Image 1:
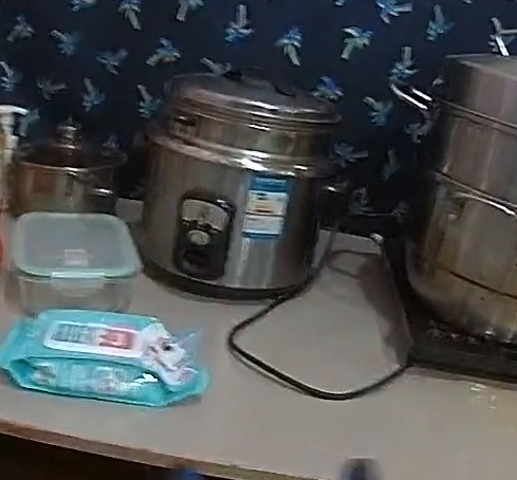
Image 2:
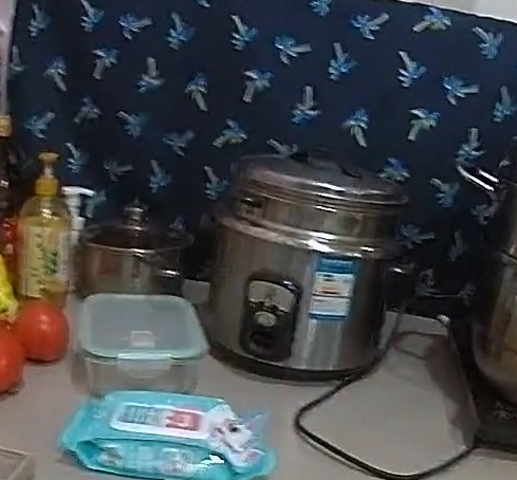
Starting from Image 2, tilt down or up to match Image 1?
down
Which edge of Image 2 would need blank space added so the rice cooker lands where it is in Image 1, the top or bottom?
bottom
